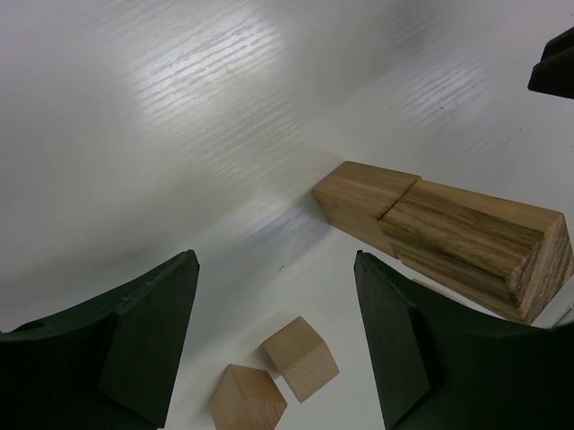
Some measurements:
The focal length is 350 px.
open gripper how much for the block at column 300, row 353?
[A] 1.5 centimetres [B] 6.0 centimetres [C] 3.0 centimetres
C
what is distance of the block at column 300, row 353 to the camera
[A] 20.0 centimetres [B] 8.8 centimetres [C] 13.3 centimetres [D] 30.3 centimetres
A
